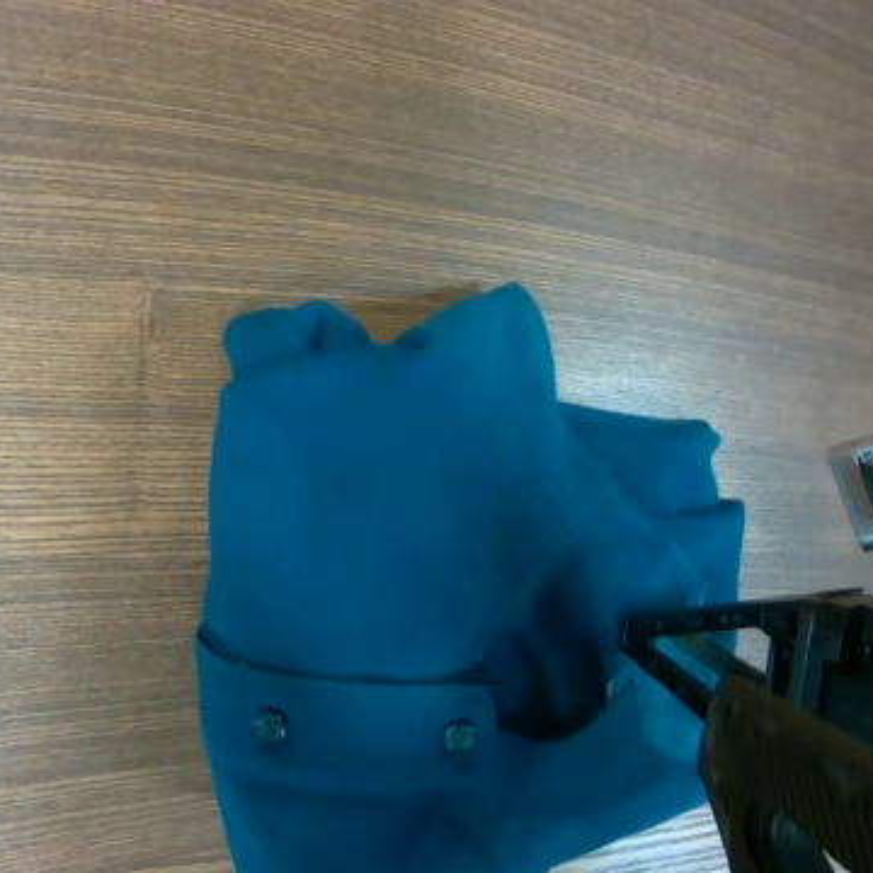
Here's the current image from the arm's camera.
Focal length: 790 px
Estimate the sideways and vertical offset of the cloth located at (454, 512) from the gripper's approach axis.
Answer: Right 4.8 cm and down 8.5 cm
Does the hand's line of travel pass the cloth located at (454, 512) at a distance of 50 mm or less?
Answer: No
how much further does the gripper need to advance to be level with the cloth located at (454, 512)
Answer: Approximately 18.7 cm
